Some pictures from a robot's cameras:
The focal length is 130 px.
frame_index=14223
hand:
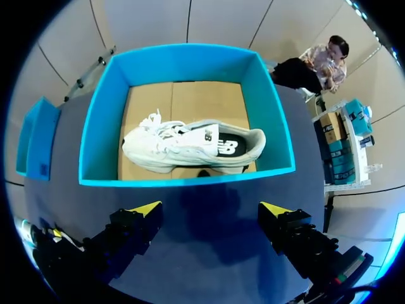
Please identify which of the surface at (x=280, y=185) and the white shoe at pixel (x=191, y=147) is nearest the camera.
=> That's the white shoe at pixel (x=191, y=147).
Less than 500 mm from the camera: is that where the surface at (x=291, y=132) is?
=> yes
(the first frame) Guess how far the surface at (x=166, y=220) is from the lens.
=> Estimated at 274 mm.
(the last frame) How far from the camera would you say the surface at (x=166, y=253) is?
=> I'd estimate 253 mm.
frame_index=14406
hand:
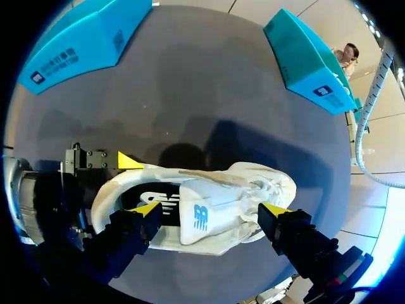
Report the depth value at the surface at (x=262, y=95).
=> That's 256 mm.
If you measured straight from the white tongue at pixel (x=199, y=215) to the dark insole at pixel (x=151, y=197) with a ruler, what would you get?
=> Around 78 mm, point to point.
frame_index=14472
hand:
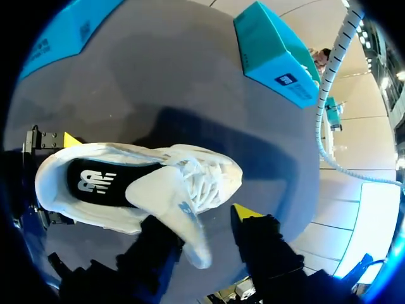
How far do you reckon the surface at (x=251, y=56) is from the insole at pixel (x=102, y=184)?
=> 407 mm or so.
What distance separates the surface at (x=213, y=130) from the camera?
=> The surface at (x=213, y=130) sits about 252 mm away.
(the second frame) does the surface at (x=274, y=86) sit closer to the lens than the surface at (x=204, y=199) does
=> no
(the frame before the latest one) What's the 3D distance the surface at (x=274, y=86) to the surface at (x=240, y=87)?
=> 108 mm or so.
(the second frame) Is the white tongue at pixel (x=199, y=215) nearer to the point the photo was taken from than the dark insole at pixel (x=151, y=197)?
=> yes
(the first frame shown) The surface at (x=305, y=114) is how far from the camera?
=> It's 420 mm away.
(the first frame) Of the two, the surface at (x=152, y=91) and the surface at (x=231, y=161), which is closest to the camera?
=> the surface at (x=231, y=161)
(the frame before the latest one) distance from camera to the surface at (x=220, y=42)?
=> Roughly 239 mm.
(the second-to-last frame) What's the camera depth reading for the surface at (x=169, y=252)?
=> Looks like 181 mm.
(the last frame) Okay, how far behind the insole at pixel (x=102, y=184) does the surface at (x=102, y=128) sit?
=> My estimate is 27 mm.
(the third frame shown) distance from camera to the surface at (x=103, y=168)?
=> That's 127 mm.
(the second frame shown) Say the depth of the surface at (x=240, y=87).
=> 241 mm.
